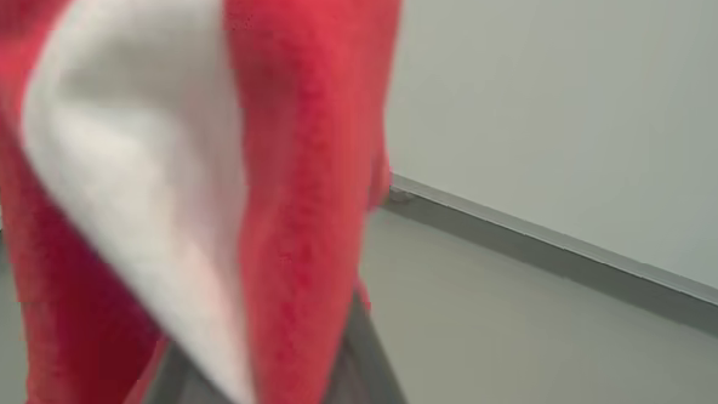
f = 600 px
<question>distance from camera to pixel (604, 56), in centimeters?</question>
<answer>Roughly 58.7cm from the viewpoint.</answer>
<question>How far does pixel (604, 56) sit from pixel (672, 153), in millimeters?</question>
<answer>roughly 113mm</answer>
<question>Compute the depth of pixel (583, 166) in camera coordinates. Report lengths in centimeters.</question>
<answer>The depth is 65.7cm.</answer>
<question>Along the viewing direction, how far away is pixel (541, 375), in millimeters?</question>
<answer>674mm.</answer>
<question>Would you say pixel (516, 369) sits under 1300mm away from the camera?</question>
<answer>yes</answer>
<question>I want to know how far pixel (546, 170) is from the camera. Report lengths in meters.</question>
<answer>Approximately 0.678m.</answer>
